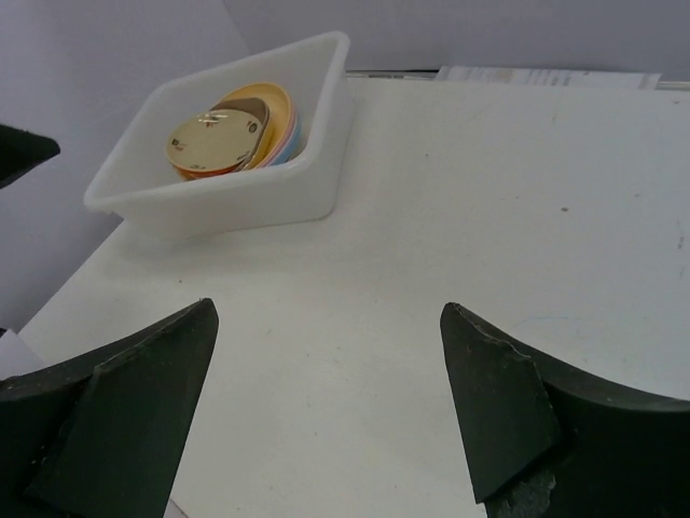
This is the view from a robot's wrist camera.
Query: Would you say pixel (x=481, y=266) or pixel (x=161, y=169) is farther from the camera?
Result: Pixel (x=161, y=169) sits farther back.
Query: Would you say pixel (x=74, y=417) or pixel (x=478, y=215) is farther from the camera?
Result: Pixel (x=478, y=215) sits farther back.
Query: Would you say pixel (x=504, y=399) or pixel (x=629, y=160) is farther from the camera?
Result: Pixel (x=629, y=160) sits farther back.
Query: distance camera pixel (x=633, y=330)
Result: It's 37.9 cm away.
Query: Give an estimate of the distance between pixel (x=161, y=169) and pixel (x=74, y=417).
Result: Somewhere around 77.8 cm.
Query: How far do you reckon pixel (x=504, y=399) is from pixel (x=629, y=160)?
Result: About 51.1 cm, straight-line.
